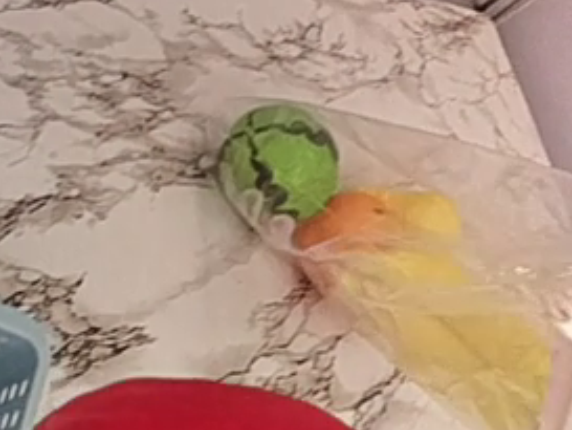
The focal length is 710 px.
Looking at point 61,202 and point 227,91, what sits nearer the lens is point 61,202.
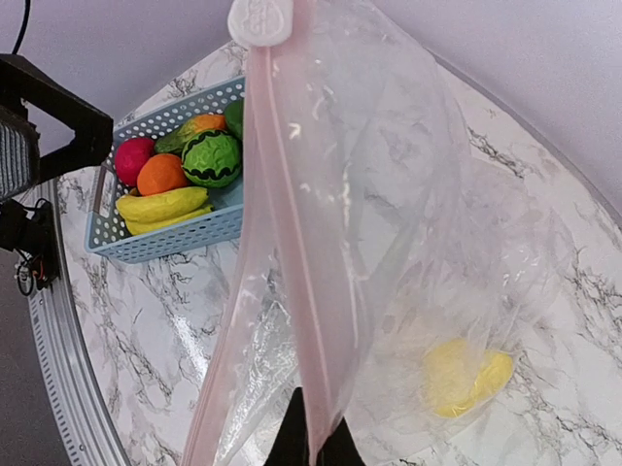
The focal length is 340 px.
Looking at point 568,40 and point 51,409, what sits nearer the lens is point 568,40.
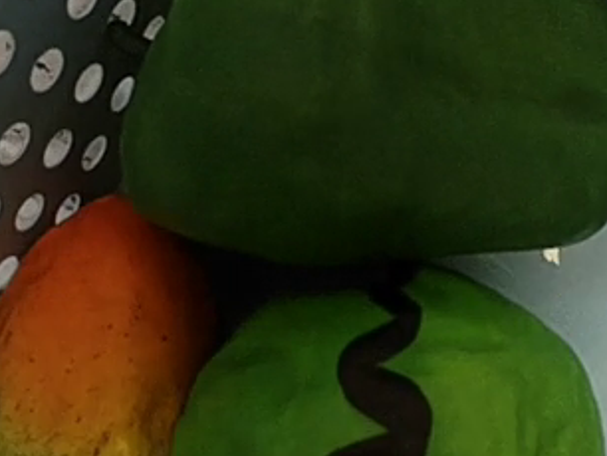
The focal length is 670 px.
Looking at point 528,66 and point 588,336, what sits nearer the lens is point 528,66.
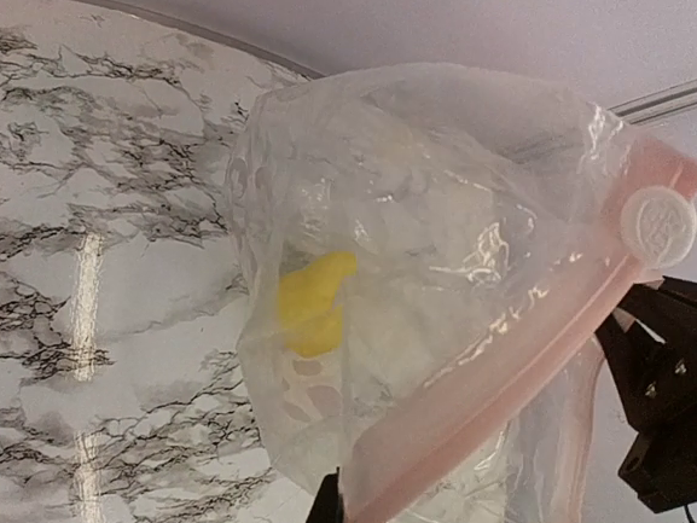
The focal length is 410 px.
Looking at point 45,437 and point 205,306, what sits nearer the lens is point 45,437.
